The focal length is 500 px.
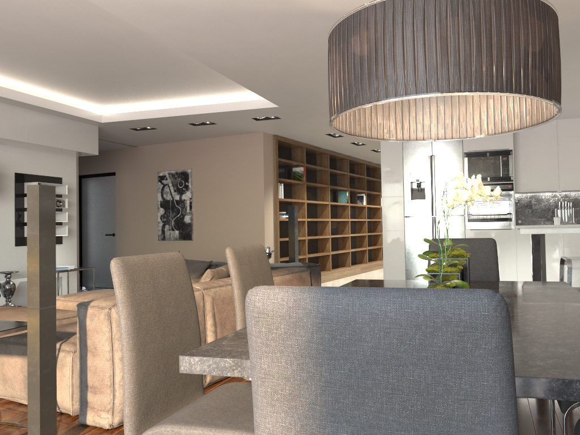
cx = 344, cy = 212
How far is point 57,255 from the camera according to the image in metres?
6.69

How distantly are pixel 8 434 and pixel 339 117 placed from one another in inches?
95.9

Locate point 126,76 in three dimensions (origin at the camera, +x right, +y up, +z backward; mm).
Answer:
(-2327, 1455, -5317)

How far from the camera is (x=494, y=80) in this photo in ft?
4.61

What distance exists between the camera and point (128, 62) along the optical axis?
4.89m

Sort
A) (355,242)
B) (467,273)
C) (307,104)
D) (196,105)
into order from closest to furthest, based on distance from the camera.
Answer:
1. (467,273)
2. (307,104)
3. (196,105)
4. (355,242)

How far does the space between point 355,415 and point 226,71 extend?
437 centimetres

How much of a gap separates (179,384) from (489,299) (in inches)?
54.6

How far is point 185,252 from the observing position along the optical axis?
8213 millimetres

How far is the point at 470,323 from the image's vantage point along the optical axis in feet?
2.08

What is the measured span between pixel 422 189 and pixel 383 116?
586 cm

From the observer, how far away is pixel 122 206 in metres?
8.85

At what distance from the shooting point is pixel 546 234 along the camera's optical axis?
22.5 feet

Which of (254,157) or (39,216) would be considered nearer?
(39,216)

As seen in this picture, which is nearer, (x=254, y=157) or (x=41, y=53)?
(x=41, y=53)

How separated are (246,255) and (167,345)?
0.71 m

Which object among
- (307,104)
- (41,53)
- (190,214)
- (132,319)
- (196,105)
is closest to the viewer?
(132,319)

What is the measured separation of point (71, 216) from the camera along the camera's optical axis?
6.93 metres

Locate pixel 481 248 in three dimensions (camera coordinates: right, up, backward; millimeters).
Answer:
(759, -199, -2764)

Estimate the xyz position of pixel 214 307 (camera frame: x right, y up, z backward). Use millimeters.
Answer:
(-864, -627, -3299)

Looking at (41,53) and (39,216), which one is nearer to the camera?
(39,216)

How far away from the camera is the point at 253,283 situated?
230 centimetres

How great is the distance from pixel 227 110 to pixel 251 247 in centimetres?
420
